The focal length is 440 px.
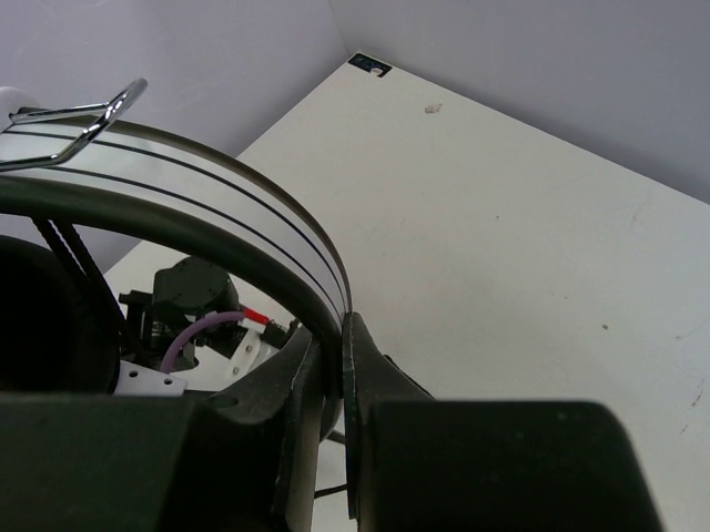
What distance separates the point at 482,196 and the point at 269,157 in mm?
427

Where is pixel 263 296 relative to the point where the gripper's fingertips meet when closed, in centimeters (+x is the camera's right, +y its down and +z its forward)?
(-14.0, 2.1, 54.4)

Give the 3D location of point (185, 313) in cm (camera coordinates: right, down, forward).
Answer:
(-15.0, 3.6, 38.3)

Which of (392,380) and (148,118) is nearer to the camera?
(392,380)

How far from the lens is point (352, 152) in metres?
0.794

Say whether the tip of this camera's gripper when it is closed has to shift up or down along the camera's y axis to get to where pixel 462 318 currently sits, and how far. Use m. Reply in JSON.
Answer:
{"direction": "down", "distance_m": 0.045}

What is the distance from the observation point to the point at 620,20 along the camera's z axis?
0.479m

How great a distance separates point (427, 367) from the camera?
1.850 ft

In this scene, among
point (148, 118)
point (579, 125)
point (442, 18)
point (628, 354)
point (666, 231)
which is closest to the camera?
point (628, 354)

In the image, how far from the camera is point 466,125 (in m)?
0.743

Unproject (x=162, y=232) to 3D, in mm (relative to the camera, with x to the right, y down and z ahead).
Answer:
(-40, -9, 91)

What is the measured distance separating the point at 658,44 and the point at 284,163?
0.596 metres

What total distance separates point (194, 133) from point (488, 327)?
0.652 metres

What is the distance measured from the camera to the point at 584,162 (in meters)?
0.636

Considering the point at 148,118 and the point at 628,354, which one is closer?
the point at 628,354

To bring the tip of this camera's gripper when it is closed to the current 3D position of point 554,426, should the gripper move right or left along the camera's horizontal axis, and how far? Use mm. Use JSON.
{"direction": "right", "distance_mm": 21}

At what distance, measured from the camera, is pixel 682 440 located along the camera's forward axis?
44.5cm

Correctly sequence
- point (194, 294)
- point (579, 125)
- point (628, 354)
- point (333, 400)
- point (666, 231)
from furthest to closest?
point (579, 125), point (666, 231), point (628, 354), point (194, 294), point (333, 400)

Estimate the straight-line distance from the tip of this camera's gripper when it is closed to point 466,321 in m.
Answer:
0.457

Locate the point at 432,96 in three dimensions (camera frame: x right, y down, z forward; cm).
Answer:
(14.2, -32.5, 80.0)

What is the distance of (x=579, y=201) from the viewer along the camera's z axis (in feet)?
1.999

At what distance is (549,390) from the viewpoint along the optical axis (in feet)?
1.661

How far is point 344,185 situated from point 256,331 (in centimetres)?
44.8

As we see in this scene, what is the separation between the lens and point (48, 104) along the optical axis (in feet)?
2.156

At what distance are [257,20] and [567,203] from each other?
0.631 metres

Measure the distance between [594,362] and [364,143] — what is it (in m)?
0.521

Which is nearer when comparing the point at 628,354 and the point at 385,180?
the point at 628,354
